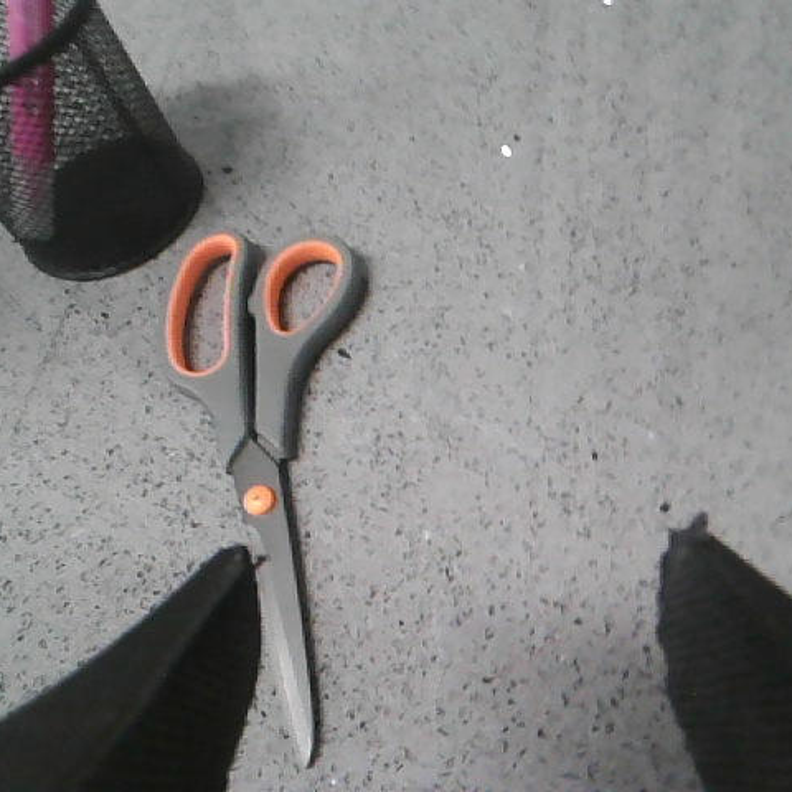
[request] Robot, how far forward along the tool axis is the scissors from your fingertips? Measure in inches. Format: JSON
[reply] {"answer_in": 6.4}
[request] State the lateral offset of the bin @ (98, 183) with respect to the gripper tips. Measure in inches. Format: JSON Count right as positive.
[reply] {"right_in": -5.6}
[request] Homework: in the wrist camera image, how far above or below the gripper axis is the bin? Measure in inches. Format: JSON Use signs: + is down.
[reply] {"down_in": -1.2}
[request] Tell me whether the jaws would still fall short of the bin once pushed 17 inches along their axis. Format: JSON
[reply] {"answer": false}
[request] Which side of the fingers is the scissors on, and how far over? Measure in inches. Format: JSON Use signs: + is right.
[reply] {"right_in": -2.8}
